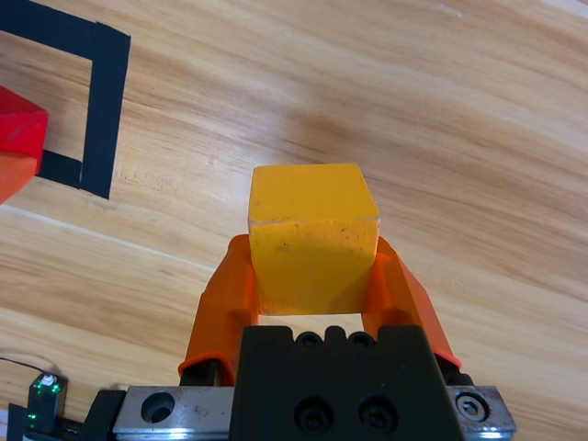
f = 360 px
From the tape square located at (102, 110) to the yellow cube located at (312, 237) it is 17.7 cm.
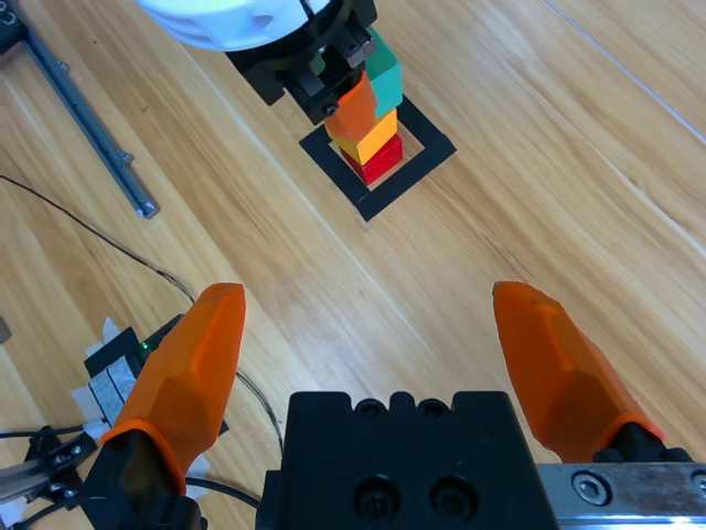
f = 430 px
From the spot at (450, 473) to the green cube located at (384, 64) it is 22.6 cm.
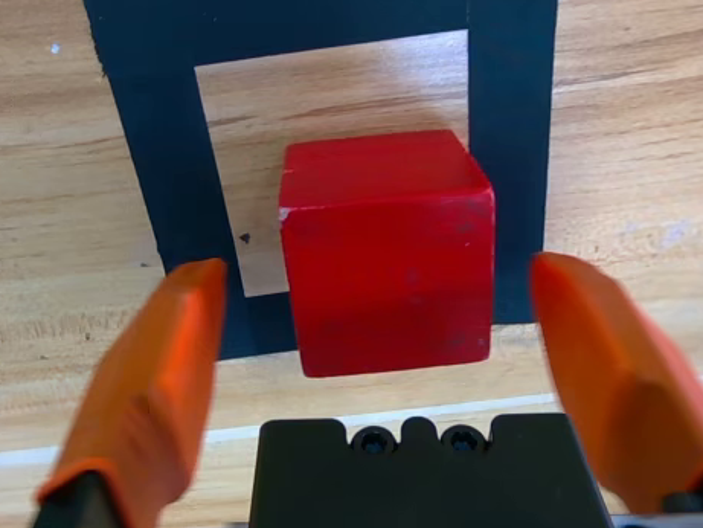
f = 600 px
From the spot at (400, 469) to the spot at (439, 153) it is 7.5 cm.
